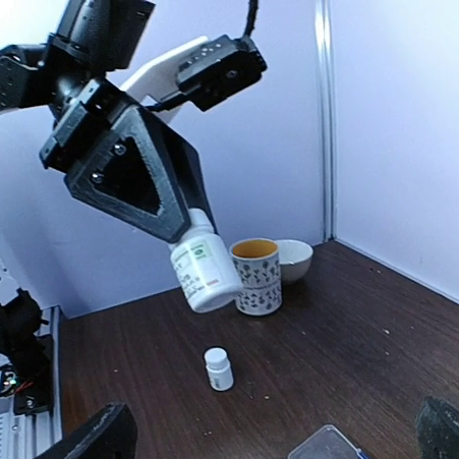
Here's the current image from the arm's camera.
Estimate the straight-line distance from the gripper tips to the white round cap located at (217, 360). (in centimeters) The distance separating the white round cap located at (217, 360) from the fingertips is 36.6 cm.
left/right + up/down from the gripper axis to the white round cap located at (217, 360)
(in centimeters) The in-plane displacement from the gripper axis to the white round cap located at (217, 360) amounts to 7.3 cm left and 23.2 cm down.
